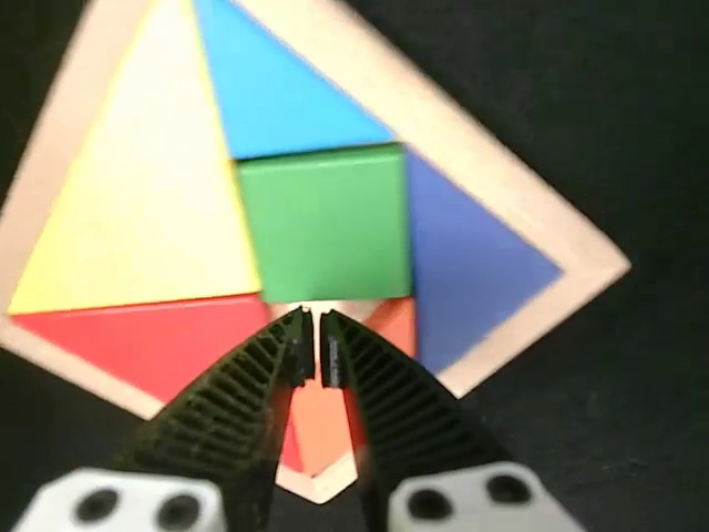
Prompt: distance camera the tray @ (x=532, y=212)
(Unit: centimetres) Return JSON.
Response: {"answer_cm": 11.7}

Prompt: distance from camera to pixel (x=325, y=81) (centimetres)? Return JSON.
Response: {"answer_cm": 10.5}

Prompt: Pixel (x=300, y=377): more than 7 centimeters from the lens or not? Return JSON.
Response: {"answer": true}

